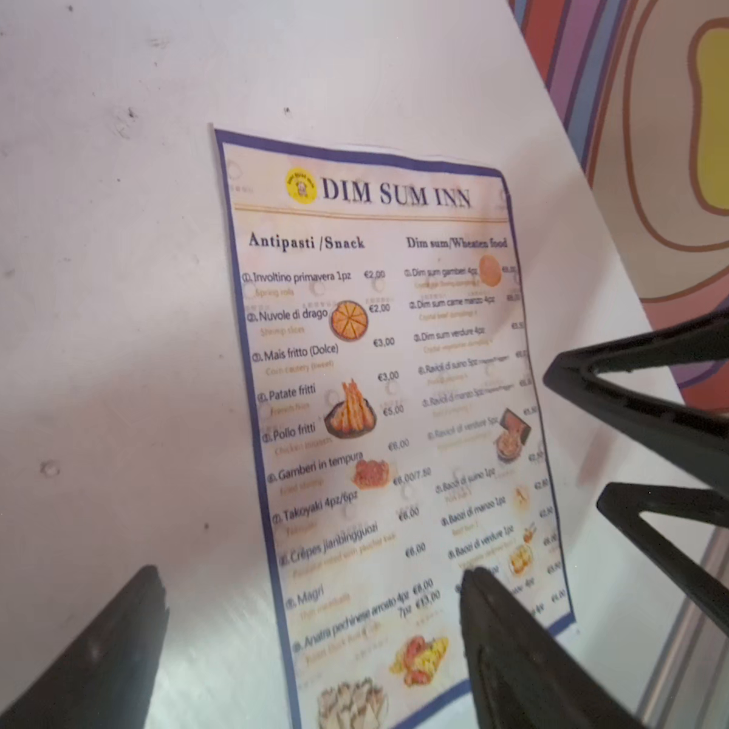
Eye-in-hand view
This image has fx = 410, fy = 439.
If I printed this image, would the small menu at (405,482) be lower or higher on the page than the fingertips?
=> higher
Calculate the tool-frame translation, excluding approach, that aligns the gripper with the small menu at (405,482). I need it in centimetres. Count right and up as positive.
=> [3.8, -2.3]
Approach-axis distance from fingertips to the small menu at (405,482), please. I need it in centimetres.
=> 5.9
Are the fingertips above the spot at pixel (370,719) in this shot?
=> yes
